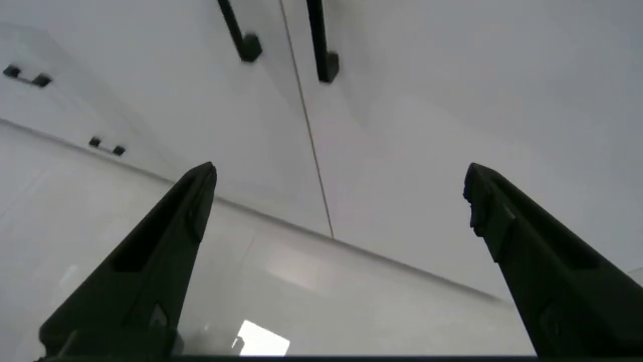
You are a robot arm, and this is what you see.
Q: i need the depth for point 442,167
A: about 33.5 cm
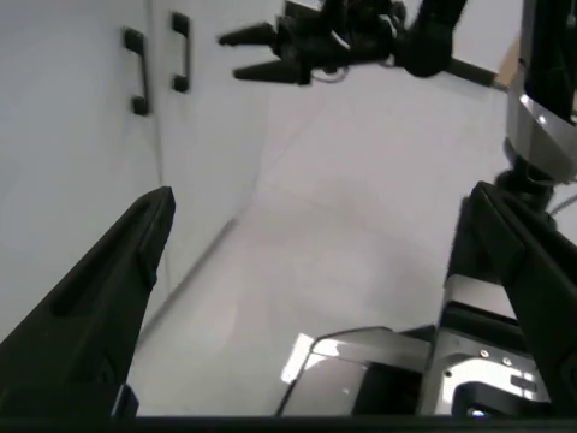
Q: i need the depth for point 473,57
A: about 197.9 cm
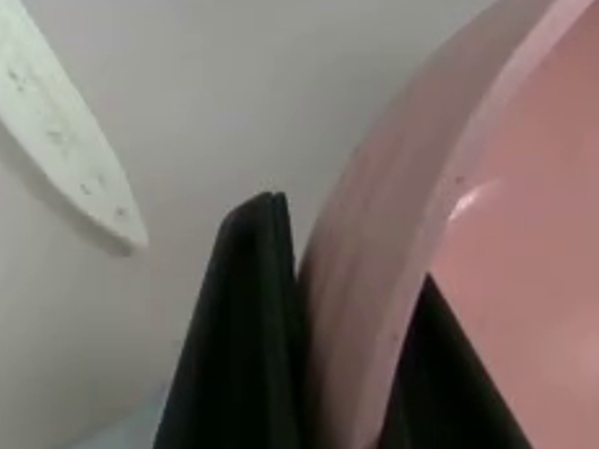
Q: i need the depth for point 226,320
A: about 9.5 cm
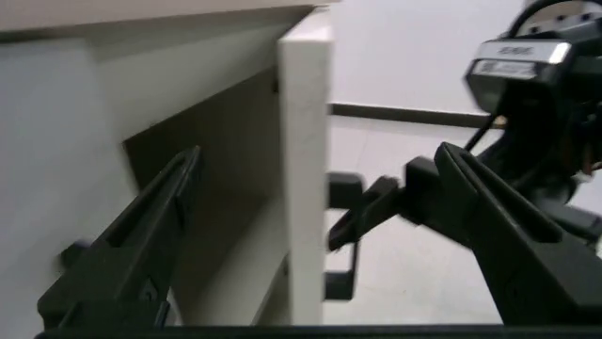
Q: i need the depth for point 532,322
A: about 7.6 cm
